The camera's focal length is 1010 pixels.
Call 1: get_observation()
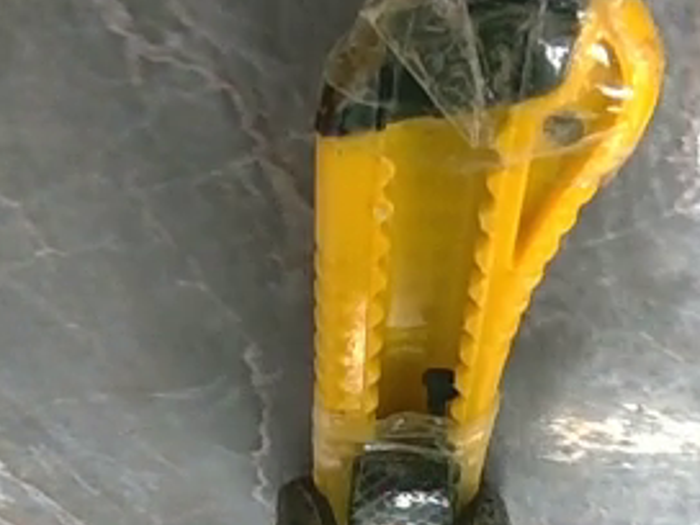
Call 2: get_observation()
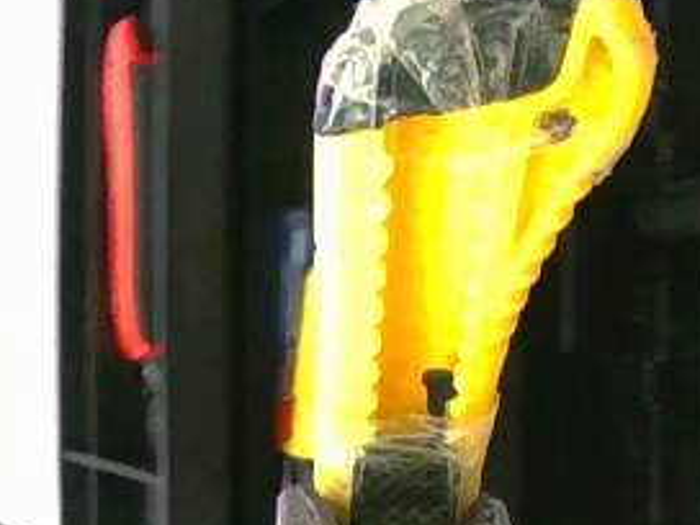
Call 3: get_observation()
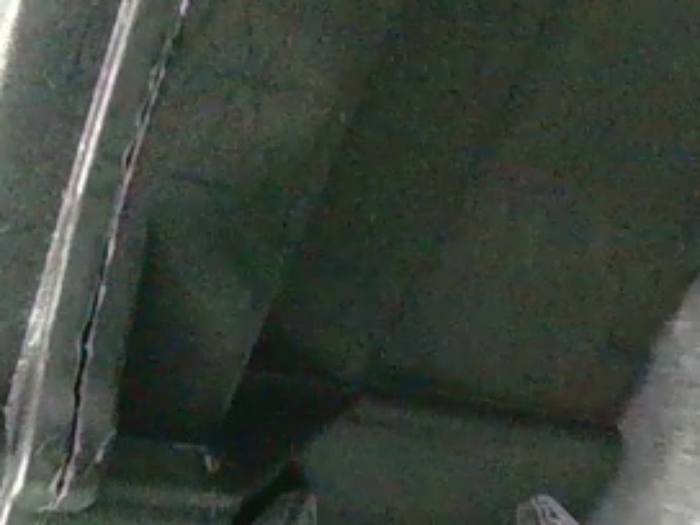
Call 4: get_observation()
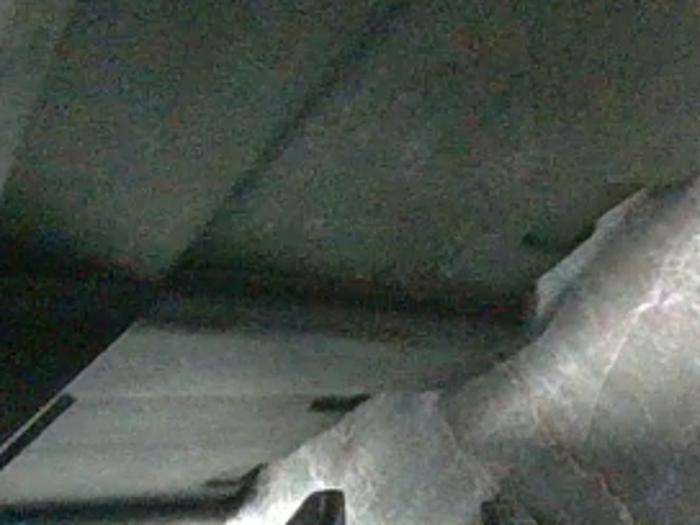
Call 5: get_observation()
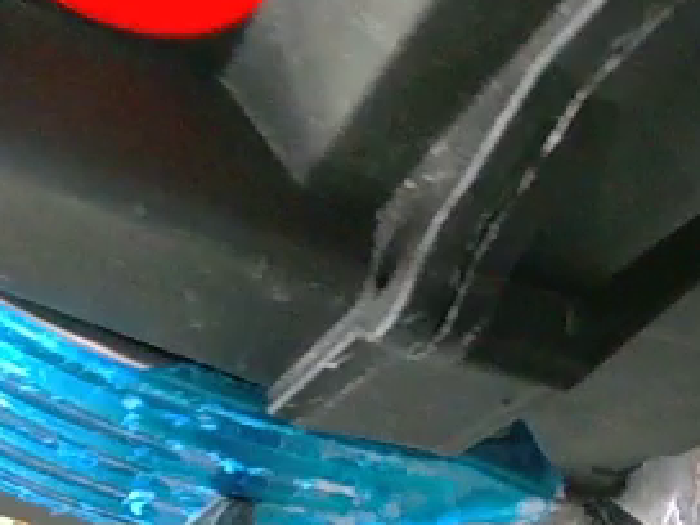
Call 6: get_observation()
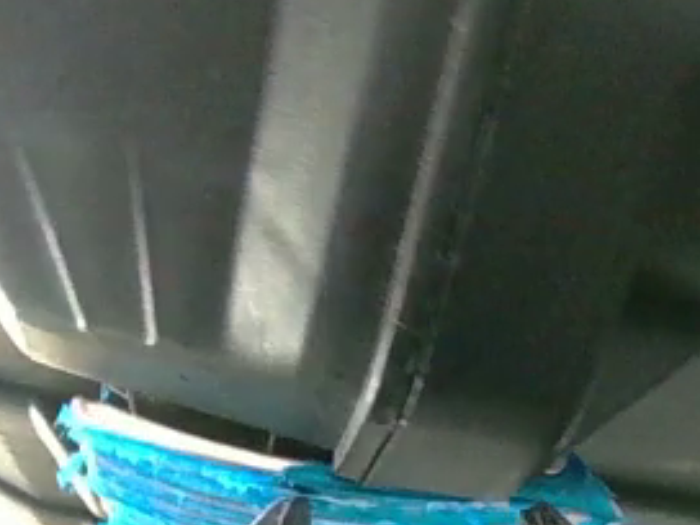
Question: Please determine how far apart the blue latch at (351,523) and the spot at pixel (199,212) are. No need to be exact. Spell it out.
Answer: sixty-three millimetres

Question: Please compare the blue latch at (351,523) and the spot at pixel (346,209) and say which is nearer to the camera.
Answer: the spot at pixel (346,209)

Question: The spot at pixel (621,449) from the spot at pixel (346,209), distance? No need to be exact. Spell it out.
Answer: one hundred twenty-one millimetres

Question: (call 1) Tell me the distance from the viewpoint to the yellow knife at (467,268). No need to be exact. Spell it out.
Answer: one hundred thirteen millimetres

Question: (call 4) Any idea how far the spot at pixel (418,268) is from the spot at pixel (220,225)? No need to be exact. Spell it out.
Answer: thirty-four millimetres

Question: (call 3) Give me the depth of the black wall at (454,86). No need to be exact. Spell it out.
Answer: one hundred thirty-three millimetres

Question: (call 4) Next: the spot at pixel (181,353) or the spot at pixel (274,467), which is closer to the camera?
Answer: the spot at pixel (181,353)

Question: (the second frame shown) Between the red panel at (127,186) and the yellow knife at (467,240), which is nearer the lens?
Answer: the yellow knife

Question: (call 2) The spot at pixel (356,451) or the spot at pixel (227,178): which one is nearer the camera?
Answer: the spot at pixel (356,451)

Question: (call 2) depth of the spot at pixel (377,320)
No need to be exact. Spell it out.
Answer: one hundred twenty millimetres

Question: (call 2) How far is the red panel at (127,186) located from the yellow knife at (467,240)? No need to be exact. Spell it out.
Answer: three hundred forty-eight millimetres

